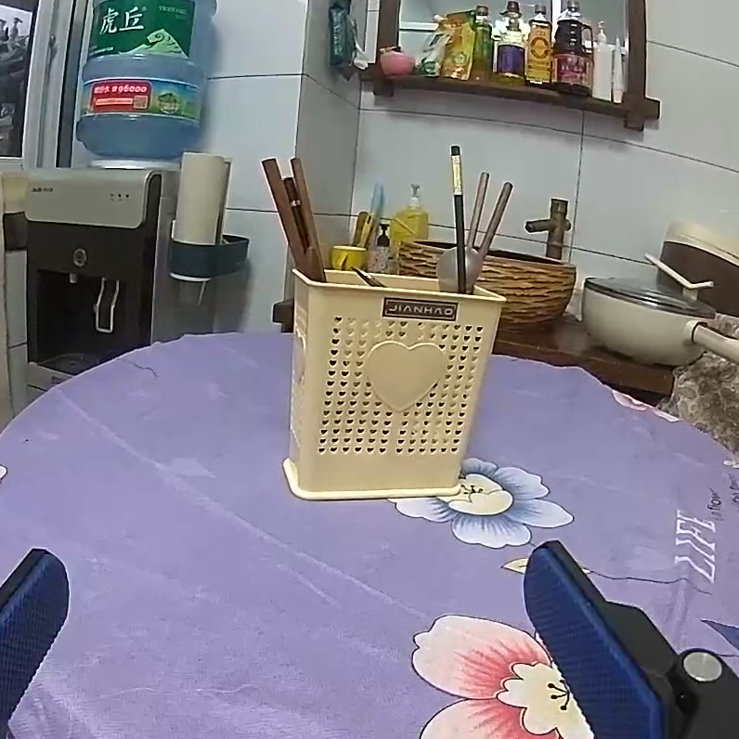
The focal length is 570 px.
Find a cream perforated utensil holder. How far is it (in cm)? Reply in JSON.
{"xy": [389, 367], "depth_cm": 38.0}
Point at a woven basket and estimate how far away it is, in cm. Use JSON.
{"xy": [533, 287], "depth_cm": 100.3}
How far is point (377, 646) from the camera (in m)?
0.27
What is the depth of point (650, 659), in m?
0.07
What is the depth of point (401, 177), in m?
1.43
